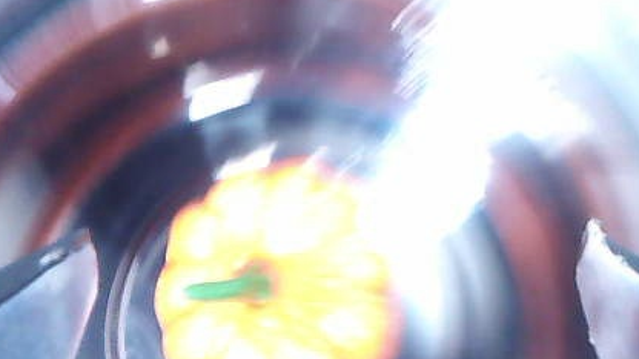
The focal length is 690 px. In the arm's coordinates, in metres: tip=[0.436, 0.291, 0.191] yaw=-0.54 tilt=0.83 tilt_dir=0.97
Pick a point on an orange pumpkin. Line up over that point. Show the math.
Orange pumpkin: at (272, 287)
Going straight down, the gripper lands at: (320, 319)
Error right in the image ≈ -0.014 m
Error up in the image ≈ 0.009 m
Image right, in the arm's axes = (cos(yaw), sin(yaw)) = (cos(-0.54), sin(-0.54)) = (0.858, -0.514)
Image up, in the arm's axes = (-sin(yaw), cos(yaw)) = (0.514, 0.858)
Move = error right * image right + error up * image up = -0.014 * (0.858, -0.514) + 0.009 * (0.514, 0.858) = (-0.007, 0.015) m
Goal = tip + move = (0.436, 0.291) + (-0.007, 0.015) = (0.429, 0.306) m
Distance to move = sqrt((-0.007)^2 + 0.015^2) = 0.017 m
Lined up to begin with (within 0.02 m)? 0.017 < 0.02, so yes
